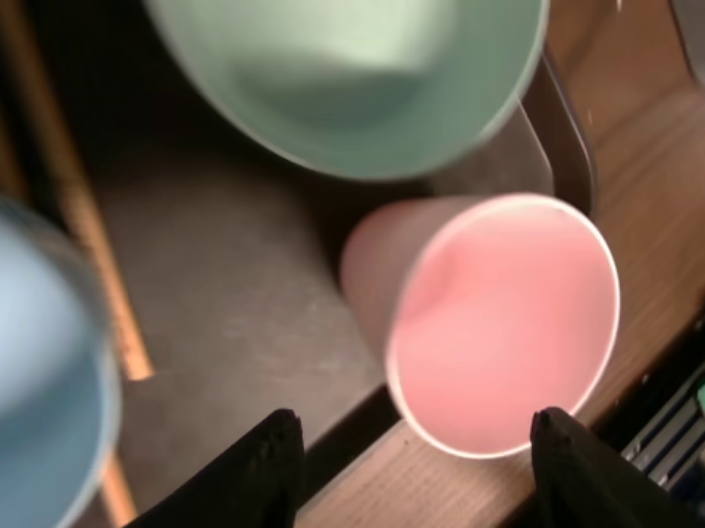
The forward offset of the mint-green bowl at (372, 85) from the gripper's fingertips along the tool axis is 13cm.
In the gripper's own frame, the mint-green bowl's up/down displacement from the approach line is 5cm up.
